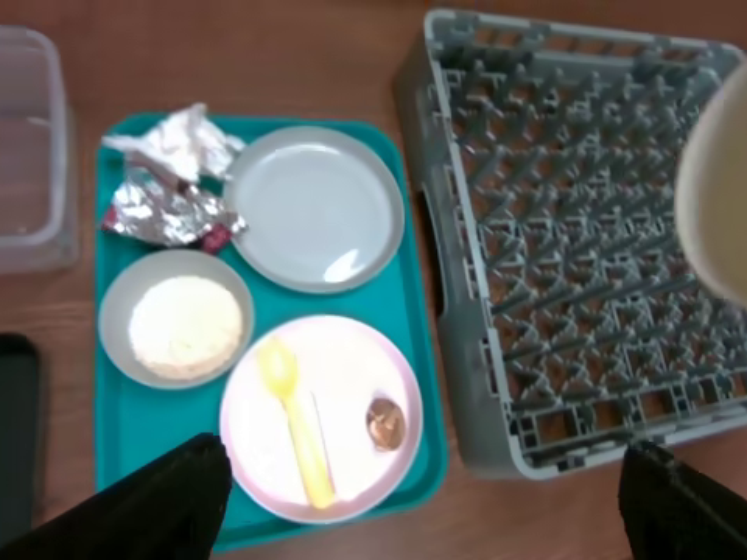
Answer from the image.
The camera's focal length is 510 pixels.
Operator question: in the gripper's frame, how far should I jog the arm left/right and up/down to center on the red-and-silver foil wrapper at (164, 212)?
23.9 cm left, then 7.3 cm down.
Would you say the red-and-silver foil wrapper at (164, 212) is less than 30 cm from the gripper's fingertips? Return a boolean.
False
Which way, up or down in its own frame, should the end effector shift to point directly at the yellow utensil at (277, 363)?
Down.
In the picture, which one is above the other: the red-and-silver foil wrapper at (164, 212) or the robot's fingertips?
The red-and-silver foil wrapper at (164, 212).
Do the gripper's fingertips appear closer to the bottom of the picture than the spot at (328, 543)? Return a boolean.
False.
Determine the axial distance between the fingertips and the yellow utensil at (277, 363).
Roughly 32.2 cm.
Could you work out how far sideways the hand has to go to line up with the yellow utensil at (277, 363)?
14.0 cm left.
